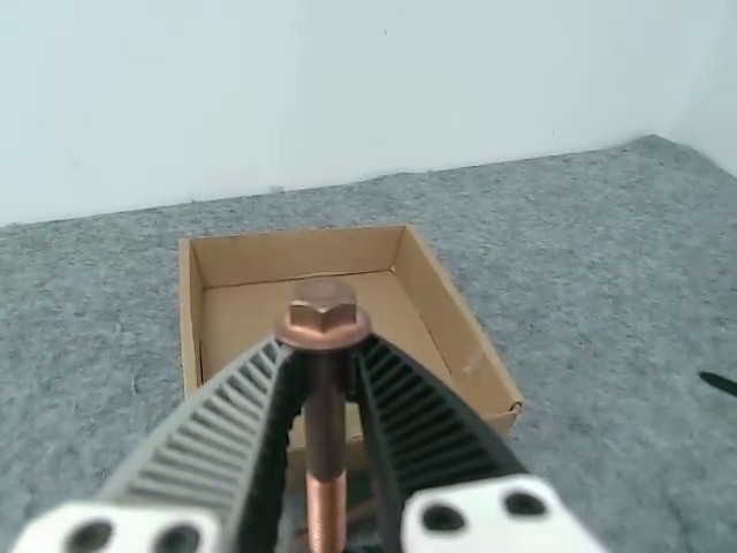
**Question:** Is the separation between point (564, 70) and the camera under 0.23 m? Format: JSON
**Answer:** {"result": false}

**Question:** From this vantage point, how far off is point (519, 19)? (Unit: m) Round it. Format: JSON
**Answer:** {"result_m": 0.50}

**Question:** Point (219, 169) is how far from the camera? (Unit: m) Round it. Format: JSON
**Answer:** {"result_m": 0.46}

